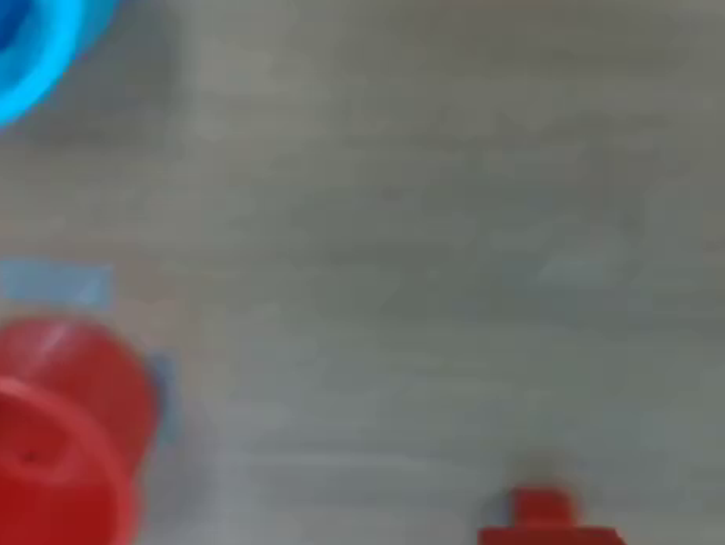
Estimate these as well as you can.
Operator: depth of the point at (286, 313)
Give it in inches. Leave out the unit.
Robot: 15.1
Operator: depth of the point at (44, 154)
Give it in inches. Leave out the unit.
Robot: 14.3
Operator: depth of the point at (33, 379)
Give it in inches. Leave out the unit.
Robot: 12.6
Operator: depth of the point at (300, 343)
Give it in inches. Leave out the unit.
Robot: 15.2
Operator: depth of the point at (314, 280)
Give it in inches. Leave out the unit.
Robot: 14.8
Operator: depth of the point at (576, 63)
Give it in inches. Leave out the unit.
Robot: 13.6
